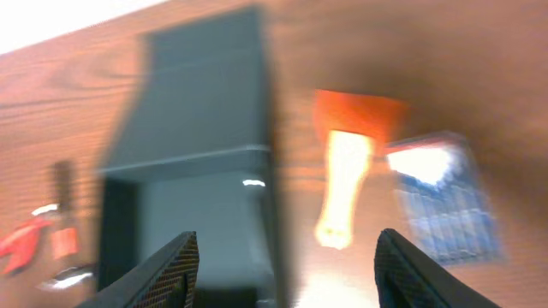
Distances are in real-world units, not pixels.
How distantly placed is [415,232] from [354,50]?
0.232 meters

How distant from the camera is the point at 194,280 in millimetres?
78

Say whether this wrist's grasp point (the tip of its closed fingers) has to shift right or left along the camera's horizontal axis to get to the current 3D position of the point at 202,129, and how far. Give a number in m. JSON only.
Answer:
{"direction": "left", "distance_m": 0.079}

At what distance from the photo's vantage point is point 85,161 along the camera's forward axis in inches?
16.83

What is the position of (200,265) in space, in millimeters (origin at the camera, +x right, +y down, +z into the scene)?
(-21, 34, 83)

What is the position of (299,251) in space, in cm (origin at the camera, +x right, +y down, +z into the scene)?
(3.2, 11.5, 32.2)

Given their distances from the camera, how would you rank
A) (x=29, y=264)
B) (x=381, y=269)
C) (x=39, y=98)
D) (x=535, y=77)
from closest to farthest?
(x=381, y=269)
(x=535, y=77)
(x=29, y=264)
(x=39, y=98)

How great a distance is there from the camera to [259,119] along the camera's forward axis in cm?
30.3

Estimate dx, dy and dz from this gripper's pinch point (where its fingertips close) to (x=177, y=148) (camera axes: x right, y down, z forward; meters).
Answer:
(-0.104, -0.039, 0.213)

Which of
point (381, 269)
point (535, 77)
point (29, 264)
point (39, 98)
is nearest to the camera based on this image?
point (381, 269)

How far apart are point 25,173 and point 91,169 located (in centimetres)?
13.4

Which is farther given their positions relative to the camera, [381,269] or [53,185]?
[53,185]

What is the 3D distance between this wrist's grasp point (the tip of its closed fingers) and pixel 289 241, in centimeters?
24.4

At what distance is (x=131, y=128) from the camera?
0.357 m

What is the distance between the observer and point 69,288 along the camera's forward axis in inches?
15.17

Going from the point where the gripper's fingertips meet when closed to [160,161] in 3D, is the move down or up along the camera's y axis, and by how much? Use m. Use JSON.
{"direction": "up", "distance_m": 0.025}

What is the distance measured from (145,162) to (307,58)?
24.3 centimetres

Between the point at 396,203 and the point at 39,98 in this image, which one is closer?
the point at 396,203

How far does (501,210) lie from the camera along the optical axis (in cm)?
28.3

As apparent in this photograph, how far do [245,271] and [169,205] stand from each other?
13.3 centimetres

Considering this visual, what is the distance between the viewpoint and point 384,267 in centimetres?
8.1

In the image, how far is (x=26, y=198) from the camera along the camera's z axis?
441 mm

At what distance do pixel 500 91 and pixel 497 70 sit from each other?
0.025 meters

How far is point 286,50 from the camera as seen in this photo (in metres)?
0.383

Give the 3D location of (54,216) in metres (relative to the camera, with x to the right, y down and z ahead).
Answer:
(-0.331, 0.098, 0.419)

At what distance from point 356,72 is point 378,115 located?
2.56 inches

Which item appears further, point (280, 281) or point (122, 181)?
point (122, 181)
